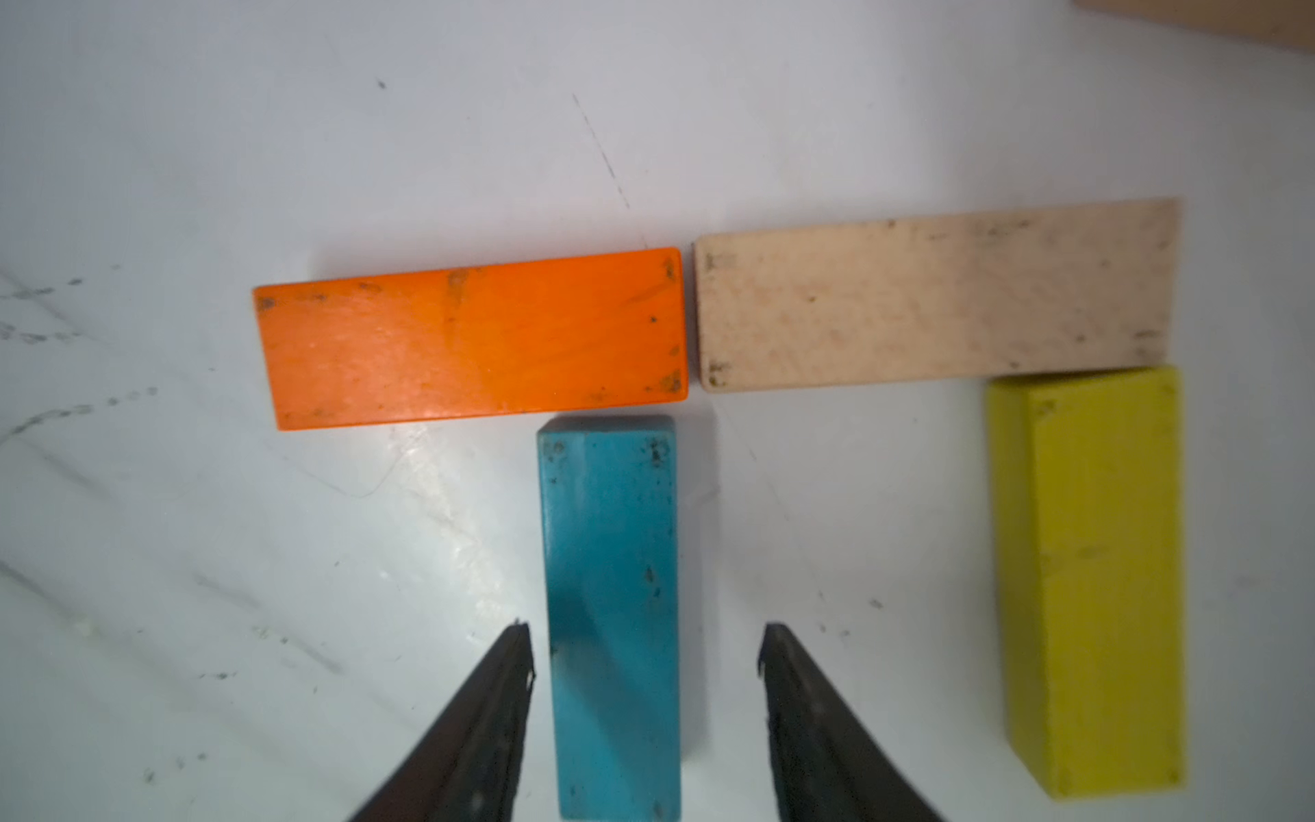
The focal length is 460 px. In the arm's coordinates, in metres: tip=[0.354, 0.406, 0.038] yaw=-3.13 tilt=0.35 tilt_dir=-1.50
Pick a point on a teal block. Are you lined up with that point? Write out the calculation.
Teal block: at (612, 569)
Spot straight below the gripper: (645, 647)
Offset right in the image: about -0.007 m
Offset up in the image: about 0.017 m
Image right, in the arm's axes = (cos(yaw), sin(yaw)) = (cos(-3.13), sin(-3.13)) = (-1.000, -0.012)
Image up, in the arm's axes = (-sin(yaw), cos(yaw)) = (0.012, -1.000)
Move = offset right * image right + offset up * image up = -0.007 * (-1.000, -0.012) + 0.017 * (0.012, -1.000) = (0.007, -0.017) m
Target = tip + move = (0.354, 0.406) + (0.007, -0.017) = (0.361, 0.389) m
Length of the move = sqrt(0.007^2 + (-0.017)^2) = 0.018 m
Lined up (within 0.02 m)? 0.018 < 0.02, so yes
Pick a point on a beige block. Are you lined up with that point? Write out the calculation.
Beige block: at (932, 293)
Spot straight below the gripper: (645, 647)
Offset right in the image: about 0.052 m
Offset up in the image: about 0.069 m
Image right, in the arm's axes = (cos(yaw), sin(yaw)) = (cos(-3.13), sin(-3.13)) = (-1.000, -0.012)
Image up, in the arm's axes = (-sin(yaw), cos(yaw)) = (0.012, -1.000)
Move = offset right * image right + offset up * image up = 0.052 * (-1.000, -0.012) + 0.069 * (0.012, -1.000) = (-0.051, -0.070) m
Target = tip + move = (0.354, 0.406) + (-0.051, -0.070) = (0.303, 0.336) m
Length of the move = sqrt((-0.051)^2 + (-0.070)^2) = 0.087 m
Lined up (within 0.02 m)? 0.087 >= 0.02, so no
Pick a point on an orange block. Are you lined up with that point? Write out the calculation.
Orange block: at (474, 339)
Spot straight below the gripper: (645, 647)
Offset right in the image: about -0.034 m
Offset up in the image: about 0.060 m
Image right, in the arm's axes = (cos(yaw), sin(yaw)) = (cos(-3.13), sin(-3.13)) = (-1.000, -0.012)
Image up, in the arm's axes = (-sin(yaw), cos(yaw)) = (0.012, -1.000)
Move = offset right * image right + offset up * image up = -0.034 * (-1.000, -0.012) + 0.060 * (0.012, -1.000) = (0.035, -0.060) m
Target = tip + move = (0.354, 0.406) + (0.035, -0.060) = (0.389, 0.346) m
Length of the move = sqrt(0.035^2 + (-0.060)^2) = 0.069 m
Lined up (within 0.02 m)? 0.069 >= 0.02, so no
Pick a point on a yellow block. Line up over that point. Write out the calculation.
Yellow block: at (1096, 569)
Spot straight below the gripper: (645, 647)
Offset right in the image: about 0.092 m
Offset up in the image: about 0.018 m
Image right, in the arm's axes = (cos(yaw), sin(yaw)) = (cos(-3.13), sin(-3.13)) = (-1.000, -0.012)
Image up, in the arm's axes = (-sin(yaw), cos(yaw)) = (0.012, -1.000)
Move = offset right * image right + offset up * image up = 0.092 * (-1.000, -0.012) + 0.018 * (0.012, -1.000) = (-0.092, -0.019) m
Target = tip + move = (0.354, 0.406) + (-0.092, -0.019) = (0.262, 0.387) m
Length of the move = sqrt((-0.092)^2 + (-0.019)^2) = 0.094 m
Lined up to begin with (within 0.02 m)? 0.094 >= 0.02, so no
